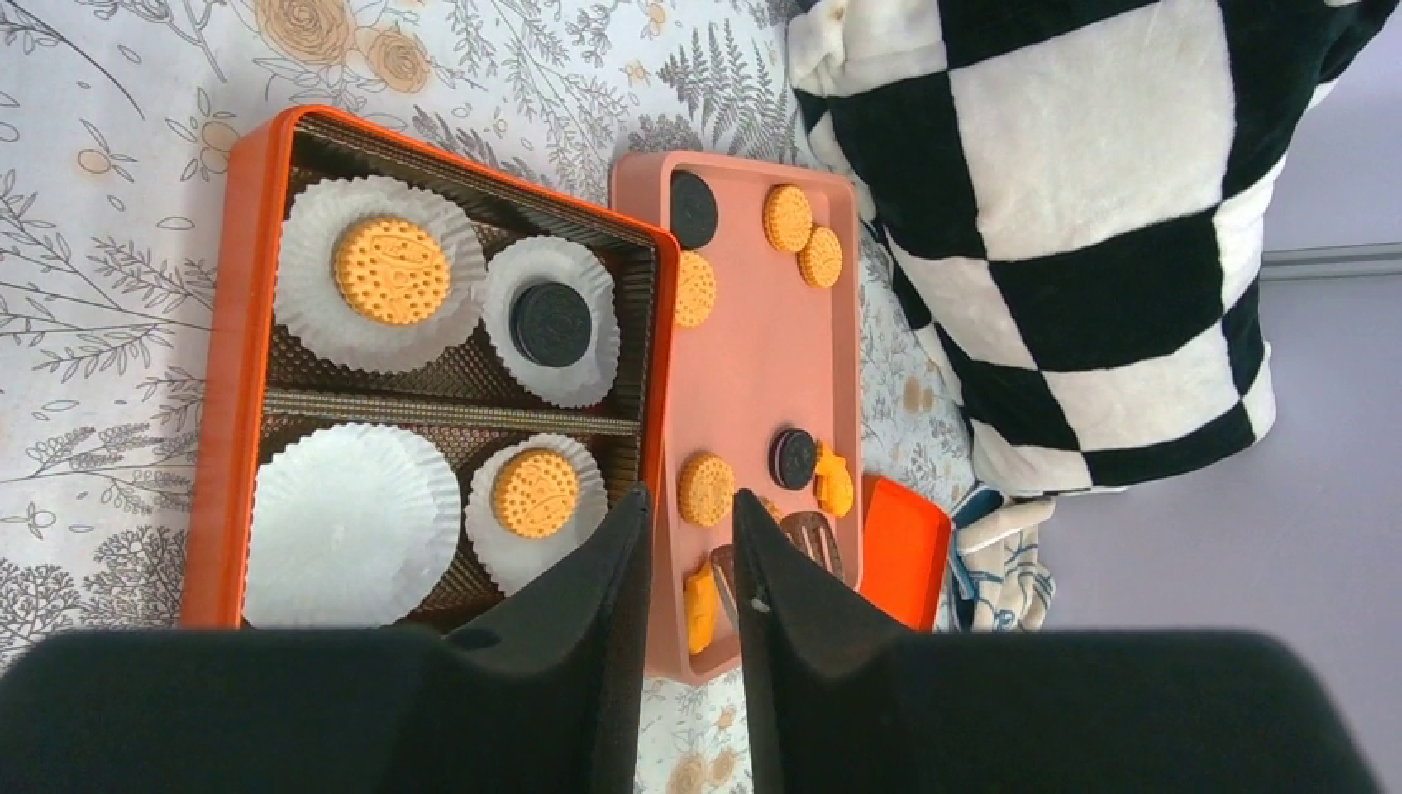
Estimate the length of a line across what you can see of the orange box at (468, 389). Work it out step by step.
True size: about 20.8 cm
Opposite edges: (209, 361), (663, 410)
Size in pixels = sqrt((663 - 209)^2 + (410 - 361)^2) = 457 px
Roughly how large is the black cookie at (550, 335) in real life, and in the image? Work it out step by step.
True size: about 4.4 cm
Opposite edges: (550, 283), (550, 366)
Size in pixels = 366 - 283 = 83 px
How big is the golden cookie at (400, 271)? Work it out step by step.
True size: about 4.7 cm
Opposite edges: (334, 271), (447, 271)
Size in pixels = 447 - 334 = 113 px
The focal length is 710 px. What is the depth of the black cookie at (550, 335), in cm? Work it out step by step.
Distance = focal length * true size / size in pixels = 710 * 4.4 / 83 = 37.6 cm
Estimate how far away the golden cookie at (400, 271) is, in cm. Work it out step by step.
Distance = focal length * true size / size in pixels = 710 * 4.7 / 113 = 29.5 cm
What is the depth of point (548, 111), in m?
0.389
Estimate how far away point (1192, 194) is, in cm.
48.1
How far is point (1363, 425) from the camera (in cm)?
74.7
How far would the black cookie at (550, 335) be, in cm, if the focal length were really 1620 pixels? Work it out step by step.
Distance = focal length * true size / size in pixels = 1620 * 4.4 / 83 = 85.9 cm
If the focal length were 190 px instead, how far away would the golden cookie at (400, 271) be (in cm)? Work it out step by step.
Distance = focal length * true size / size in pixels = 190 * 4.7 / 113 = 7.9 cm
